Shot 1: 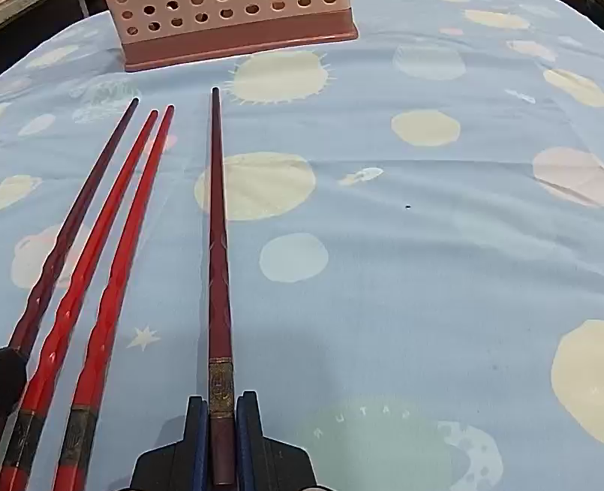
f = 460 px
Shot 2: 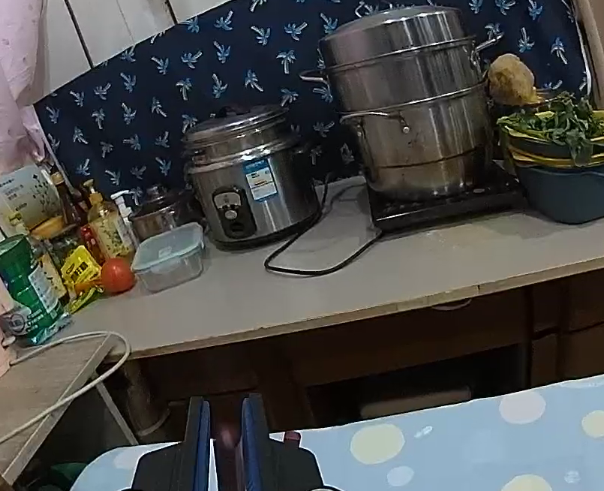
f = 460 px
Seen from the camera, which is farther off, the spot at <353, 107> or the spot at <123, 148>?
The spot at <123, 148> is deeper.
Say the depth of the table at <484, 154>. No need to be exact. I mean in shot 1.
I'd estimate 21 cm.
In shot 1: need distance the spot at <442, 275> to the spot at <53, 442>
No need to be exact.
Roughly 14 cm in a straight line.
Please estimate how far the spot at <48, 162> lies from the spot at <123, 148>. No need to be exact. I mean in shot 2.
Close to 26 cm.
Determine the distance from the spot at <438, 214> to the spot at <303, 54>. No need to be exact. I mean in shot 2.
About 53 cm apart.
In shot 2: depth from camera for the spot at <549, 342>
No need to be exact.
The depth is 76 cm.
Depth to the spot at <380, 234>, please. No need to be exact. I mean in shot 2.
Depth: 82 cm.
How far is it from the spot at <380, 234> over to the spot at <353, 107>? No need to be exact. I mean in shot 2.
Close to 23 cm.
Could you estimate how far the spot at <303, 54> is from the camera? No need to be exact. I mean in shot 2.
It's about 105 cm away.
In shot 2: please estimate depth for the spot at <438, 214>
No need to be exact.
It's about 79 cm away.
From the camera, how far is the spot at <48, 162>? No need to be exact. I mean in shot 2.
It's roughly 122 cm from the lens.
